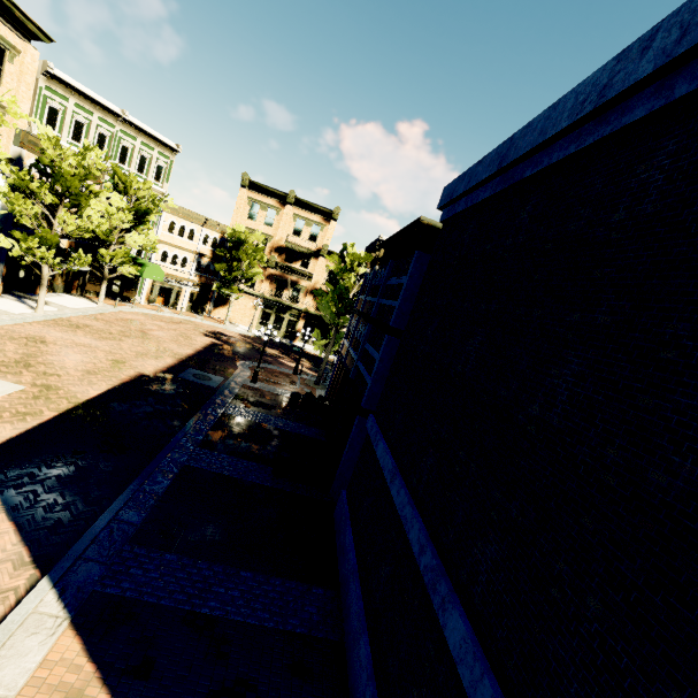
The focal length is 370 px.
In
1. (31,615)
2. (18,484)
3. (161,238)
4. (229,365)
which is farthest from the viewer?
(161,238)

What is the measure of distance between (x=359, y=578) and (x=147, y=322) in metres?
27.2

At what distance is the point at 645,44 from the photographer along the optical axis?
4.16m

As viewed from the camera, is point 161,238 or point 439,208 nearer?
point 439,208

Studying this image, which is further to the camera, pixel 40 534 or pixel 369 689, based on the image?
pixel 40 534

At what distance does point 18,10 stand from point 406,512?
29.2 metres

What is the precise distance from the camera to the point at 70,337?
777 inches

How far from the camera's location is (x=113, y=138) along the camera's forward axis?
91.7ft

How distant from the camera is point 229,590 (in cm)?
769

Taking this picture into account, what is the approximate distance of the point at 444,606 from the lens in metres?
4.66

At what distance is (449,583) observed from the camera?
4.84 m

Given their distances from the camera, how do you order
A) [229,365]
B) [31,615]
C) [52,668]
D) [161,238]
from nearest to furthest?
[52,668] < [31,615] < [229,365] < [161,238]

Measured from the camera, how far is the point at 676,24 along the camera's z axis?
3.80 metres

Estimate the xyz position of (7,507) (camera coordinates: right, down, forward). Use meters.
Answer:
(-7.58, 3.53, 7.99)

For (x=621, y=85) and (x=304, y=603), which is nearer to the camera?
(x=621, y=85)

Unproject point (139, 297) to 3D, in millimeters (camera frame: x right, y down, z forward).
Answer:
(-19640, -4816, 34268)

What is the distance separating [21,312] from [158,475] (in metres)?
17.4

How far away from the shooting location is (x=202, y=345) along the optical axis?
2758 cm

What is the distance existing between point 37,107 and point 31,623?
30.5 m

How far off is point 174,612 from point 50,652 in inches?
73.5

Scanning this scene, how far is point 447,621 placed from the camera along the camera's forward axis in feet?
14.8

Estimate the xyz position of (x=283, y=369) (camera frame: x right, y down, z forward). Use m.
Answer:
(-5.07, 1.62, 28.18)

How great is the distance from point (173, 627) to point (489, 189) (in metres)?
10.4
